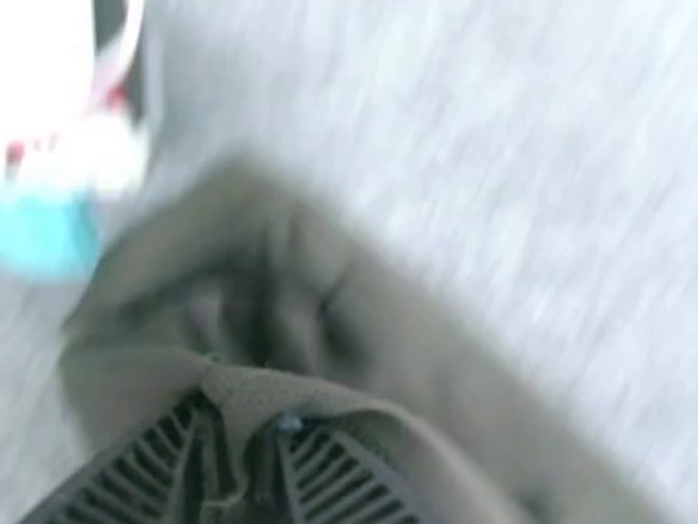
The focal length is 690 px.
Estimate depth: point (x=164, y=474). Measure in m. 0.100 m.
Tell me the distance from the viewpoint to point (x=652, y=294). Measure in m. 0.253 m.
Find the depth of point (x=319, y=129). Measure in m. 0.266 m.
